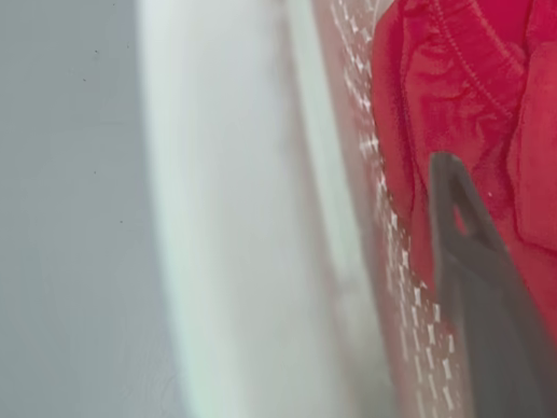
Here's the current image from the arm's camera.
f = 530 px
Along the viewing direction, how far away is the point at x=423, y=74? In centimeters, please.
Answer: Roughly 20.6 centimeters from the viewpoint.
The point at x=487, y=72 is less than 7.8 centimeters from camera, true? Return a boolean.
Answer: False
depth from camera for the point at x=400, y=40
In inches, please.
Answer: Estimated at 8.4 inches.
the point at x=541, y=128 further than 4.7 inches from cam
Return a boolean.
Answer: True
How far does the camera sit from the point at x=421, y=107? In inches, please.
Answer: Approximately 8.1 inches.
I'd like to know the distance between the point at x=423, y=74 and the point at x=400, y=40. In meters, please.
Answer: 0.020 meters
